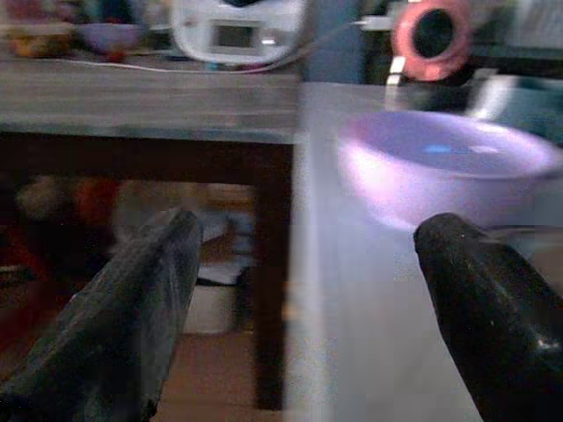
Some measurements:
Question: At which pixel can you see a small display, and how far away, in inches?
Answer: [233, 30], 29.5 inches

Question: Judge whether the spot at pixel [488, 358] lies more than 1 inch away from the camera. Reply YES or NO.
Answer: YES

